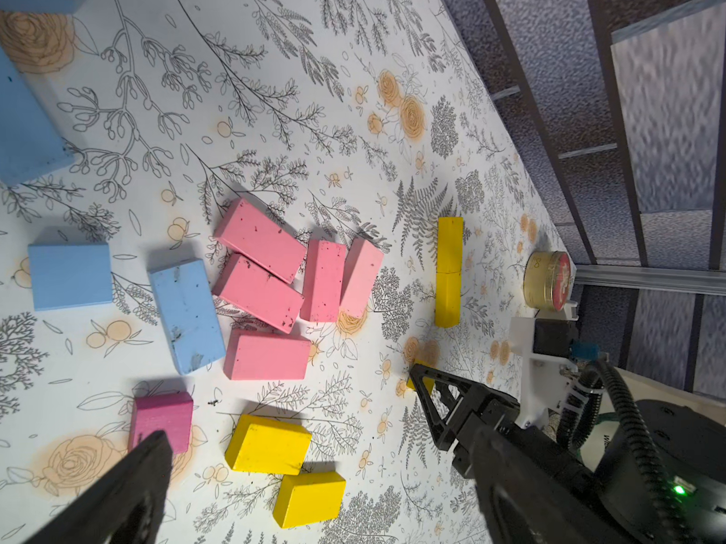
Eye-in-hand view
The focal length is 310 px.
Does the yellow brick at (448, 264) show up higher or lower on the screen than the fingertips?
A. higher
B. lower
A
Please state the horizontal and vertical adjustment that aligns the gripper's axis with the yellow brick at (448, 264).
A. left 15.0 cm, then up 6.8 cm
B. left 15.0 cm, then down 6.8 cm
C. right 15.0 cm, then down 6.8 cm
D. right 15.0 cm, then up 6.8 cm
C
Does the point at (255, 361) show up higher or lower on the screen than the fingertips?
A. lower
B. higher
B
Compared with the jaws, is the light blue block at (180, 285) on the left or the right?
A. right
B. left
B
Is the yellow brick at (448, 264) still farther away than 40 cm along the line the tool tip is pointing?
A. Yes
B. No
B
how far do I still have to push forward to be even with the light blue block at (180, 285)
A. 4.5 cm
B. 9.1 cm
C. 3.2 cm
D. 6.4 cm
B
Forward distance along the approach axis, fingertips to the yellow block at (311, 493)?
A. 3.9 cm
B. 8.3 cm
B
